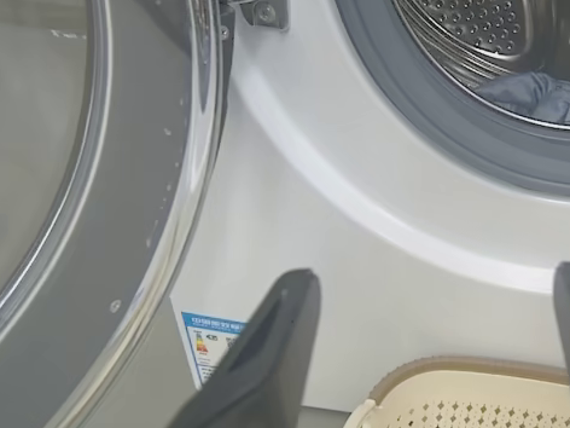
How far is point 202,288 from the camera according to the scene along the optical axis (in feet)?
1.647

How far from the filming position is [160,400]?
0.619 metres

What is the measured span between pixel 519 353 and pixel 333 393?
0.176 metres

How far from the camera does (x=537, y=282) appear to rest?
41.3 cm

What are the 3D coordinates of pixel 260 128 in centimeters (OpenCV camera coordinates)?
(-1.4, -5.3, 38.7)

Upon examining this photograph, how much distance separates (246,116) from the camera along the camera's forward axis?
0.384 m

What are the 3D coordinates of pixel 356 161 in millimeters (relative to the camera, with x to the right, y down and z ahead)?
(46, -34, 399)

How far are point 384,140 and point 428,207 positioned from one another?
59 mm

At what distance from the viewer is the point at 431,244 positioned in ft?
1.381

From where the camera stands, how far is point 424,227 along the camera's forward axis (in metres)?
0.418

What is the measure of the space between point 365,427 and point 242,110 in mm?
238

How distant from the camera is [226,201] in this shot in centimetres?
43.5

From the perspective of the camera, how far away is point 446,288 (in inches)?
16.99

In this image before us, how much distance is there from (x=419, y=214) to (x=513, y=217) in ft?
0.216

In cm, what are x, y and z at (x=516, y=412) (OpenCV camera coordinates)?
(18.7, 16.7, 47.8)

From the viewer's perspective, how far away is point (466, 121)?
0.363 metres
